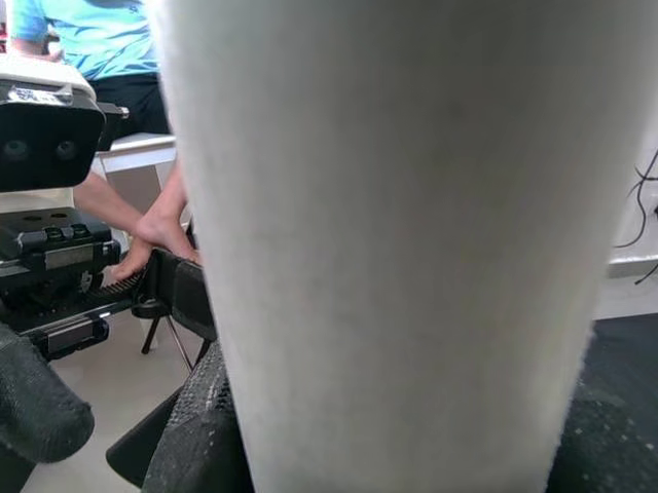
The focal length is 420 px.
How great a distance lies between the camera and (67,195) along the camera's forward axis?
18.5cm

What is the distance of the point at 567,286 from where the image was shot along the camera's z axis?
0.050 meters

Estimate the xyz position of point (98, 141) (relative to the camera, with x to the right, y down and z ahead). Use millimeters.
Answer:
(-89, -40, 167)

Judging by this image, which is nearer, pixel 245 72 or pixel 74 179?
pixel 245 72

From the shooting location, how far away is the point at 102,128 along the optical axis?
0.543ft

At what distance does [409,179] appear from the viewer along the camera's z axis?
0.044m

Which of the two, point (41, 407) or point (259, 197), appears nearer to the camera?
point (259, 197)

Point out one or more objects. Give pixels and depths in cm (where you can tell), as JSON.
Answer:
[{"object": "blue shirt", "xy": [93, 40]}, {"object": "leg", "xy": [381, 247], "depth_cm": 4.7}]

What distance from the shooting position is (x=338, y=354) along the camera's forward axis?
2.15 inches

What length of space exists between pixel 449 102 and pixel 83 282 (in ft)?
0.622

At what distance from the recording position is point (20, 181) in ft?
0.507

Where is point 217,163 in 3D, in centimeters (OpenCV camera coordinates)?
(-1.2, -0.9, 4.8)

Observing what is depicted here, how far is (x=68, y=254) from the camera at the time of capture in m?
0.172

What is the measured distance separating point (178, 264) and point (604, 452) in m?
0.145

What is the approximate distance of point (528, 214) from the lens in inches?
1.74

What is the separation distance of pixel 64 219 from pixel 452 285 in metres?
0.180
